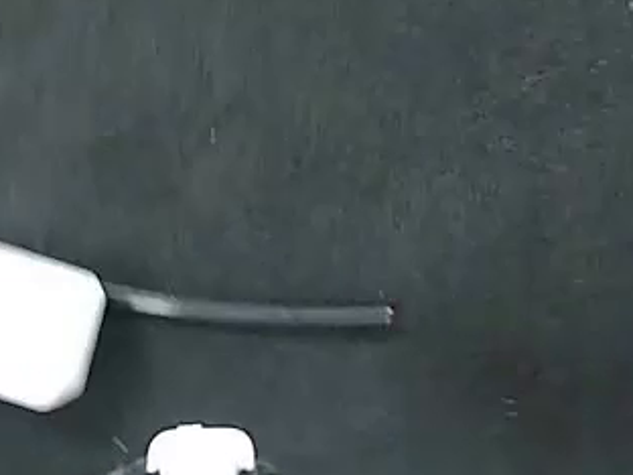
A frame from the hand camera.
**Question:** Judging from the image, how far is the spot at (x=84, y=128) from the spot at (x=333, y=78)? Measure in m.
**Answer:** Approximately 0.061m

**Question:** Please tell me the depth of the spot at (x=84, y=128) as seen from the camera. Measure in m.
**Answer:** Approximately 0.218m

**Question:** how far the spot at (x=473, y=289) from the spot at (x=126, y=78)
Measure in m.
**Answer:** Approximately 0.097m

